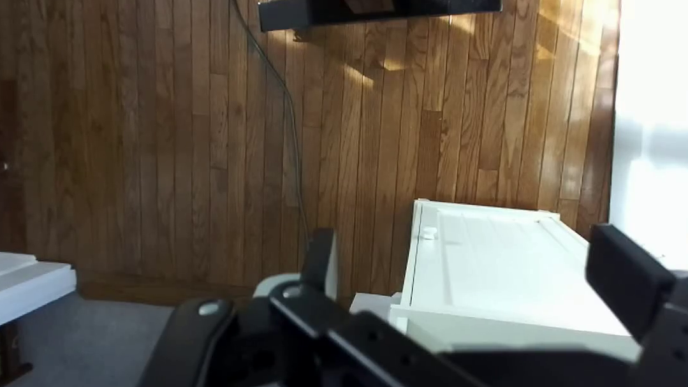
Question: How far is the spot at x=159, y=171 located from the spot at x=514, y=11 in m? Roughly is fine. Number only.
Answer: 1.2

Question: Depth of the spot at x=9, y=174 from the viewer in m? Roughly is fine. Number only.
Answer: 1.7

Question: Camera-to-spot at x=129, y=154 range in m? Roughly is fine. Number only.
Answer: 1.6

